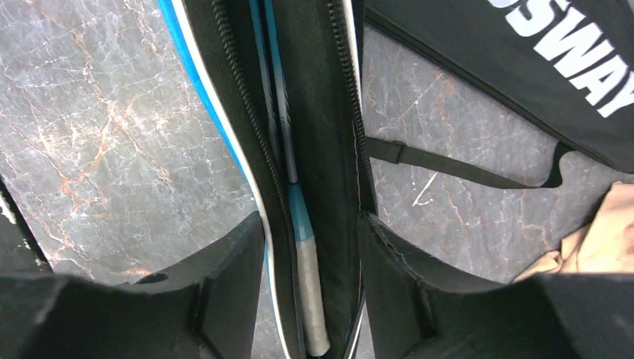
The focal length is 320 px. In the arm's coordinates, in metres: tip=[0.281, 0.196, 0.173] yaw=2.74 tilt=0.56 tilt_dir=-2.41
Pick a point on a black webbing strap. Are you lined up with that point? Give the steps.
Black webbing strap: at (390, 151)
Where the gripper would land: (311, 216)
Gap right in the picture ≈ 0.123 m
Gap up in the picture ≈ -0.026 m, after correcting for the viewing angle (in raw pixels, the point is above the landing spot)
Picture right, in the arm's axes = (cos(yaw), sin(yaw)) = (cos(2.74), sin(2.74)) = (-0.920, 0.391)
Picture up, in the arm's axes = (-sin(yaw), cos(yaw)) = (-0.391, -0.920)
Move = gap right × picture right + gap up × picture up = 0.123 × (-0.920, 0.391) + (-0.026) × (-0.391, -0.920) = (-0.103, 0.072) m
New position = tip + move = (0.281, 0.196) + (-0.103, 0.072) = (0.178, 0.268) m
Length of the move = √((-0.103)² + 0.072²) = 0.126 m
Lined up (within 0.02 m)? 0.126 ≥ 0.02, so no
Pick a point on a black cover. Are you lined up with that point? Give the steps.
Black cover: at (531, 48)
Where the gripper would land: (311, 216)
Gap right in the picture ≈ 0.254 m
Gap up in the picture ≈ 0.072 m
Picture right, in the arm's axes = (cos(yaw), sin(yaw)) = (cos(2.74), sin(2.74)) = (-0.920, 0.391)
Picture up, in the arm's axes = (-sin(yaw), cos(yaw)) = (-0.391, -0.920)
Move = gap right × picture right + gap up × picture up = 0.254 × (-0.920, 0.391) + 0.072 × (-0.391, -0.920) = (-0.262, 0.033) m
New position = tip + move = (0.281, 0.196) + (-0.262, 0.033) = (0.019, 0.229) m
Length of the move = √((-0.262)² + 0.033²) = 0.264 m
Lined up (within 0.02 m)? 0.264 ≥ 0.02, so no
